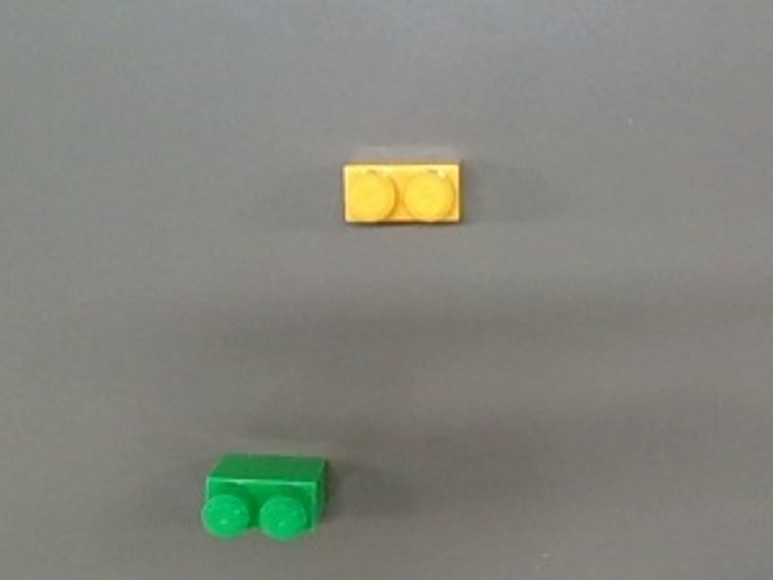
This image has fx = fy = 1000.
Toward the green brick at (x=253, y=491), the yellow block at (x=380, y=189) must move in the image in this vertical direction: down.
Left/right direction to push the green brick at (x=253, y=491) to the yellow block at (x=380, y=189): right.
